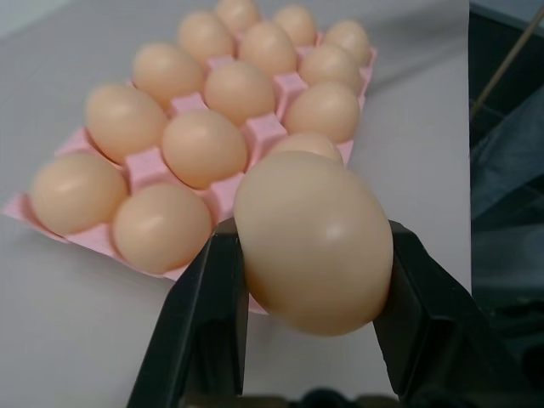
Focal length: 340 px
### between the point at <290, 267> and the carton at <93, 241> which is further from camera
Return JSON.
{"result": "carton at <93, 241>"}

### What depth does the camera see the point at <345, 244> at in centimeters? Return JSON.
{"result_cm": 7.0}

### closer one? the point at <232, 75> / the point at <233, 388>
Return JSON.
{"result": "point at <233, 388>"}

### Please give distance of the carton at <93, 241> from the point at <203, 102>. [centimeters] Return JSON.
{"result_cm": 9.3}

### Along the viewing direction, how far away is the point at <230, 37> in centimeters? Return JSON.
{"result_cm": 22.5}

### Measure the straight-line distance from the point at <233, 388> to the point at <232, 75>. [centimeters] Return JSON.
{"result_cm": 15.6}

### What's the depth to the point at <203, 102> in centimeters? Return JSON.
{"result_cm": 18.2}

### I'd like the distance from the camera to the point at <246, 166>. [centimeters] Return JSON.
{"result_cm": 16.8}

